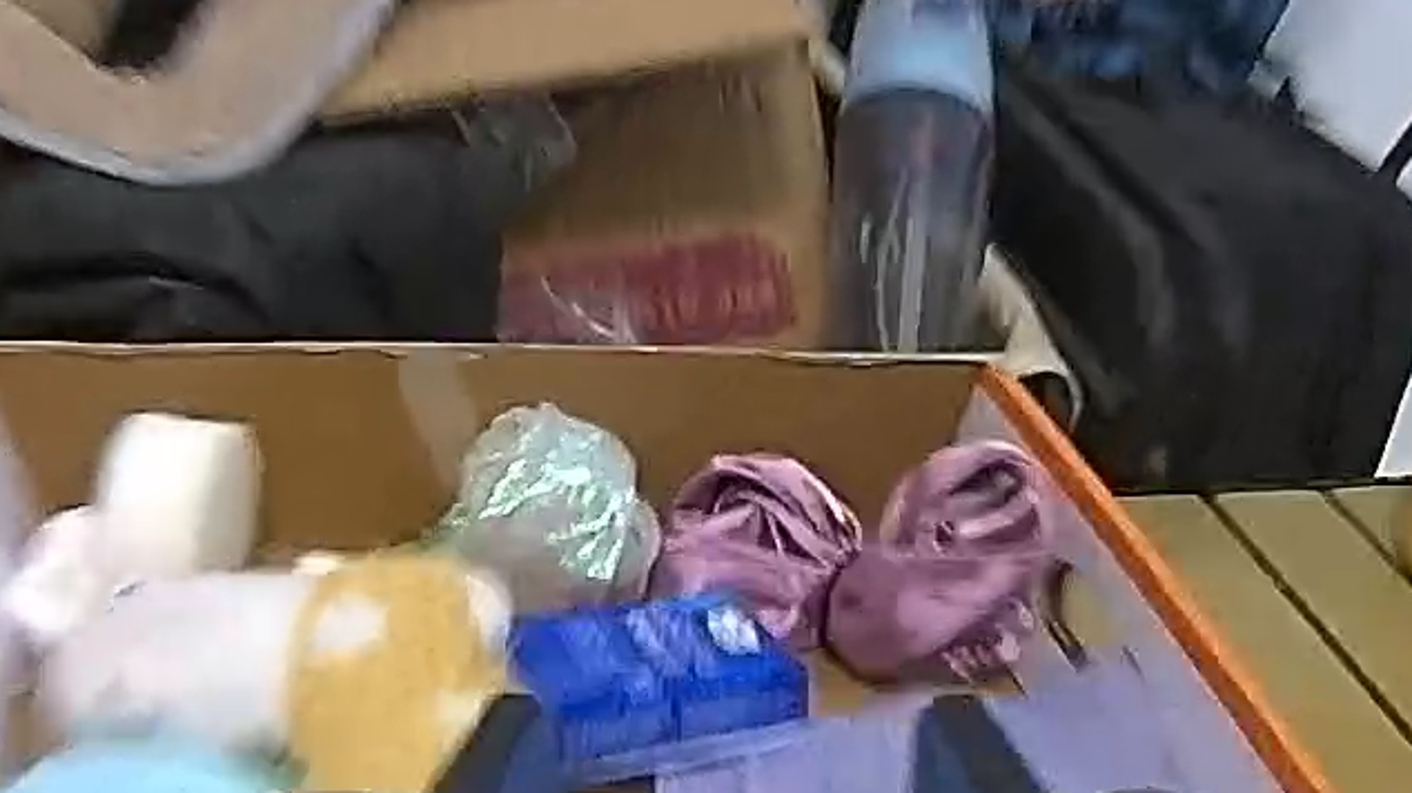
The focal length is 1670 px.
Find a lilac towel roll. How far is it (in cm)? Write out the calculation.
Location: (934, 593)
Endpoints: (905, 677), (984, 441)
Span in the image = sqrt((984 - 905)^2 + (677 - 441)^2) = 249 px
Physical span ≈ 7.2 cm
Depth = focal length * physical span / span in the image = 1670 * 7.2 / 249 = 48.3 cm
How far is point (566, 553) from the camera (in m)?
0.461
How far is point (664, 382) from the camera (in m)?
0.508
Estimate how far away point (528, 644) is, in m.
0.435
